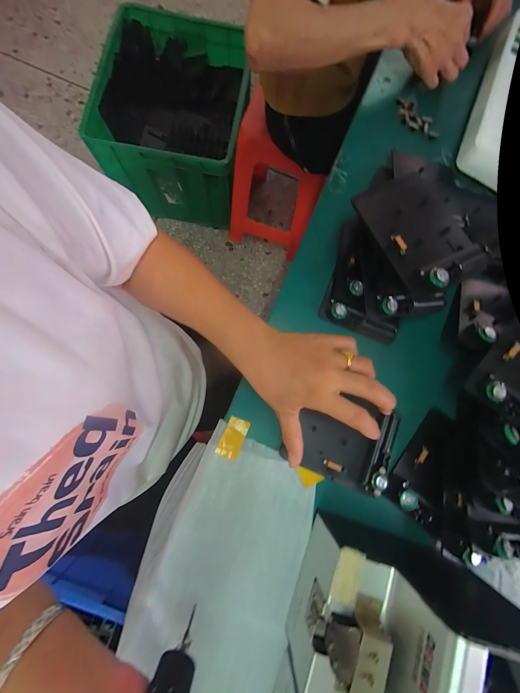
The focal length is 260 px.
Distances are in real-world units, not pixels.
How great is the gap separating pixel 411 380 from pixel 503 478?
13.8 cm

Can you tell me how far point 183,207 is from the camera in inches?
42.23

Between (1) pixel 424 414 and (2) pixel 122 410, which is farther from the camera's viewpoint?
(1) pixel 424 414

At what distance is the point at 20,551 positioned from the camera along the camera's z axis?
0.561ft

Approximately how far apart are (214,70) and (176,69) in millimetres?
145

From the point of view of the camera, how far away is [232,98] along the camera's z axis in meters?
0.997

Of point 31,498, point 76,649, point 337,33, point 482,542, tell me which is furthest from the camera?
point 337,33

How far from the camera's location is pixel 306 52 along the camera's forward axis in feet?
1.248

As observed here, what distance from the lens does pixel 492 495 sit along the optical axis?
0.907 ft

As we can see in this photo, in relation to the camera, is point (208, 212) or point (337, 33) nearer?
point (337, 33)

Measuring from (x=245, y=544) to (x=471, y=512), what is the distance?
26.4cm

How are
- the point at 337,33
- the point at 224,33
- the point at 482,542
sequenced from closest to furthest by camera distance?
1. the point at 482,542
2. the point at 337,33
3. the point at 224,33

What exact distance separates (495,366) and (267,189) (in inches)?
48.45

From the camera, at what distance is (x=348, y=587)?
0.756 feet

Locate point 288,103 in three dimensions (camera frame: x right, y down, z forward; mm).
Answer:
(63, -534, 560)

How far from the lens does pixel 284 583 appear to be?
293 millimetres

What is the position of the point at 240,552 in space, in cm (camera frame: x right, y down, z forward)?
(-2.3, 24.1, 29.9)

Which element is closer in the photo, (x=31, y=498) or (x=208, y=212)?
(x=31, y=498)

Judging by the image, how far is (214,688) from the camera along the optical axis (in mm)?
268

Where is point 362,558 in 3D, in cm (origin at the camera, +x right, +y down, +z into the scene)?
(9.4, 19.5, 23.4)

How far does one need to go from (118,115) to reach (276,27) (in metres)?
1.034

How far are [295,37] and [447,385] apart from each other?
543mm

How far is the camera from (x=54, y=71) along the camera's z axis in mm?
1282
